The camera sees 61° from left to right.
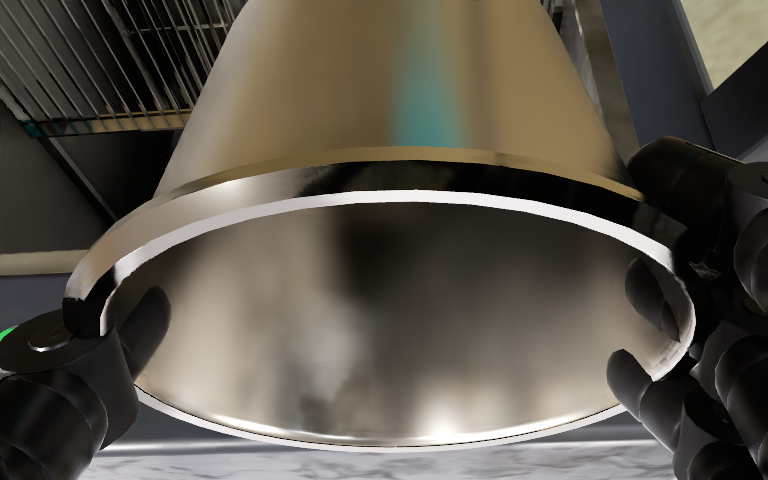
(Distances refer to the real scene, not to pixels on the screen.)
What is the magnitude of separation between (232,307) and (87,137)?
0.751 metres

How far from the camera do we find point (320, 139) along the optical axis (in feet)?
0.291

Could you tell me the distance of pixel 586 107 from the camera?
113 mm

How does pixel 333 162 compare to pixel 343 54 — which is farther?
pixel 343 54

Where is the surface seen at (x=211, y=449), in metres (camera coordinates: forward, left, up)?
(0.348, 0.092, -0.112)

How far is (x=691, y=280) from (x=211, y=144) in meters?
0.075

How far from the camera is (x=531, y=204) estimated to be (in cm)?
7.9

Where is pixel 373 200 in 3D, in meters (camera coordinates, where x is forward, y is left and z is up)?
(0.079, 0.001, 0.005)

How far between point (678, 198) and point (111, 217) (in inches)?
32.95

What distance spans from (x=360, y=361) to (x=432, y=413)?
0.077 ft

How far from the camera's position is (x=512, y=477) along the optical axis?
40.4cm

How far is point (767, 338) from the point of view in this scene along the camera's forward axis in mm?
101

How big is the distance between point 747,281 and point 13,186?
720 millimetres

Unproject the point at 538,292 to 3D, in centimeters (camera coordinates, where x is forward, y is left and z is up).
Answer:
(16.6, -3.9, -1.3)

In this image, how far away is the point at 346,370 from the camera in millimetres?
174

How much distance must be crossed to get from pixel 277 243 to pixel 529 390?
0.076 m

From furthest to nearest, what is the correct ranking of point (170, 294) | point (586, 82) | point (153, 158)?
point (153, 158) → point (586, 82) → point (170, 294)

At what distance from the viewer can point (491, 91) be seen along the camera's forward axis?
97 mm

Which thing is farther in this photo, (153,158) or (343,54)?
(153,158)

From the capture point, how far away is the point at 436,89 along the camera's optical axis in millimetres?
95

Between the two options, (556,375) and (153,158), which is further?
(153,158)

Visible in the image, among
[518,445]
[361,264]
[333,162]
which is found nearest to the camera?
[333,162]

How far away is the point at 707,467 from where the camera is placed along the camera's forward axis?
0.112m
